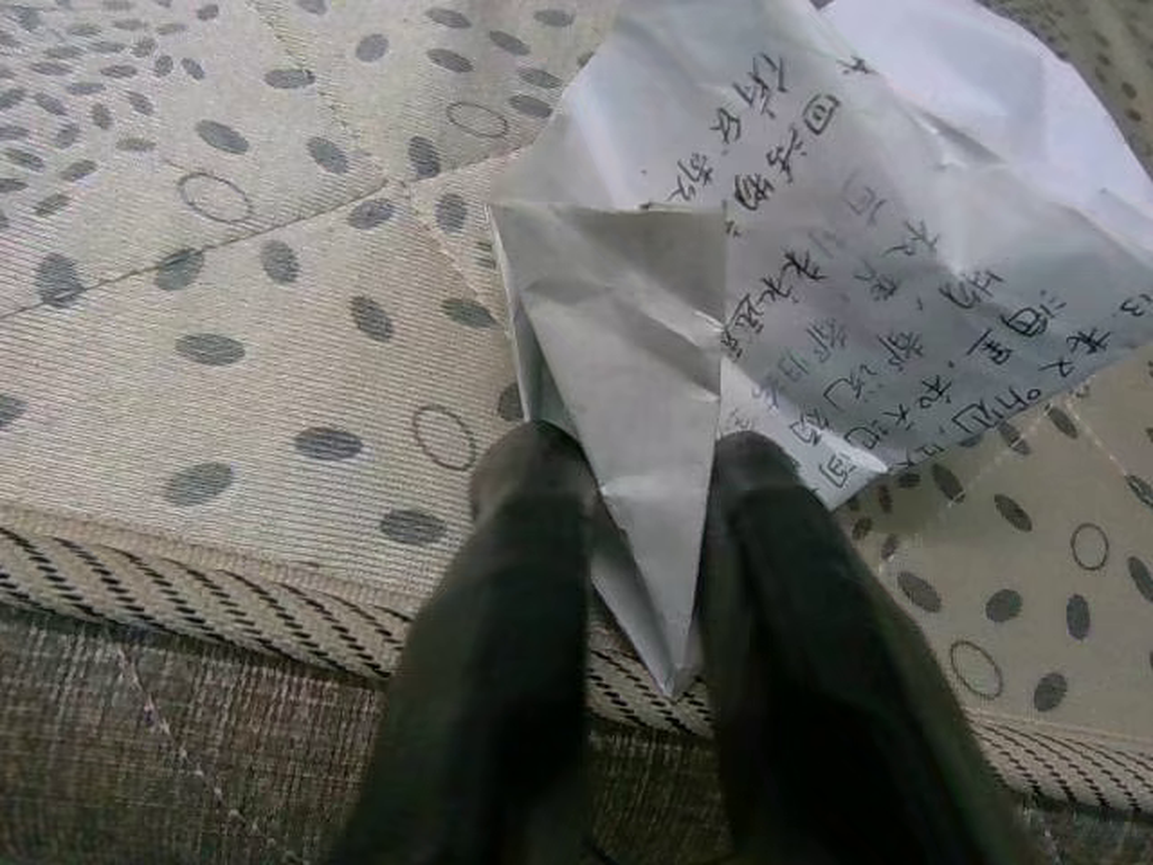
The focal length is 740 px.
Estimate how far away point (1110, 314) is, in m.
0.083
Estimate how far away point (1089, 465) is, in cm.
14.1
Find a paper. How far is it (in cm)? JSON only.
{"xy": [939, 251], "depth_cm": 8.6}
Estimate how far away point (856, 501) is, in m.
0.113
